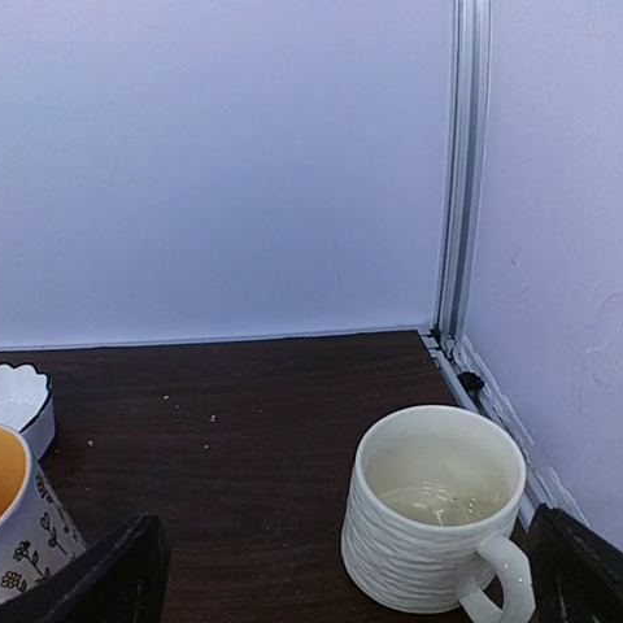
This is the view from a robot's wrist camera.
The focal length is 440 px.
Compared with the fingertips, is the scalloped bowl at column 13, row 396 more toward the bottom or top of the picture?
top
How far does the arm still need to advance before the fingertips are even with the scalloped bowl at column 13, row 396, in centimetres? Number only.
21.3
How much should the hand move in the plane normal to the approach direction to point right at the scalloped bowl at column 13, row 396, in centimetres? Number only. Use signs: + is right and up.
-32.0, -12.7
